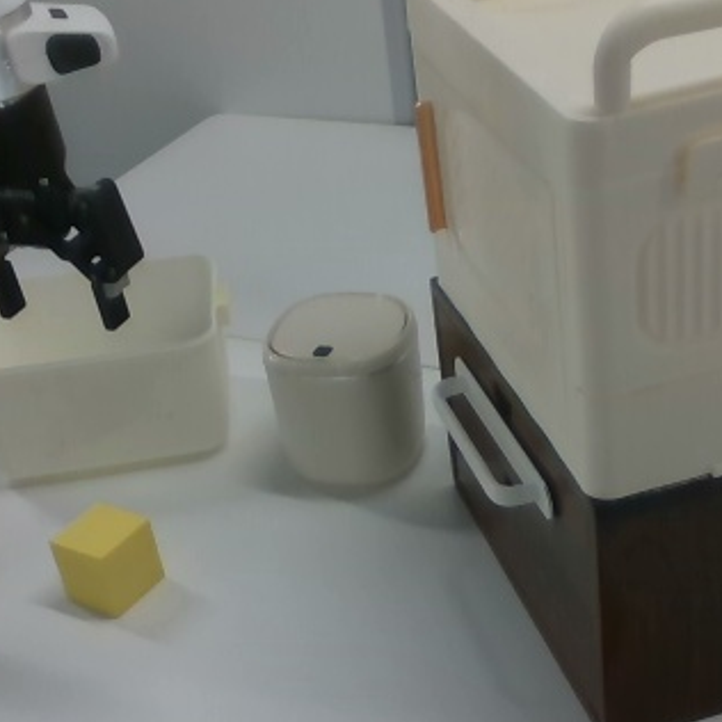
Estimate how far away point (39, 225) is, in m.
0.899
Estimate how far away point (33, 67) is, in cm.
84.0
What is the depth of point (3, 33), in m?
0.824
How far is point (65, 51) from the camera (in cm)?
84.6
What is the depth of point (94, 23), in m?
0.851
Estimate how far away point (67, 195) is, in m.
0.890
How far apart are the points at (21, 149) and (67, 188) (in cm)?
4.5
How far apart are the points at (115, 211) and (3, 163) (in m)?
0.075
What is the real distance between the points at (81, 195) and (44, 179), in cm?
2.7
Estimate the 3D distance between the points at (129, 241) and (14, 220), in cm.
7.8
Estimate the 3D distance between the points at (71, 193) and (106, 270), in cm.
5.5
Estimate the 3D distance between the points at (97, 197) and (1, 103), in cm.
8.0
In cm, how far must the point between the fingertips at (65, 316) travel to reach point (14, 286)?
4.7
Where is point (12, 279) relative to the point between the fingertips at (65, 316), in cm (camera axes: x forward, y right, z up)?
1.2, -4.0, 2.7
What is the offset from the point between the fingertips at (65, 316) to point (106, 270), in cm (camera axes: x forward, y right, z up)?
-5.7, 3.9, 2.5
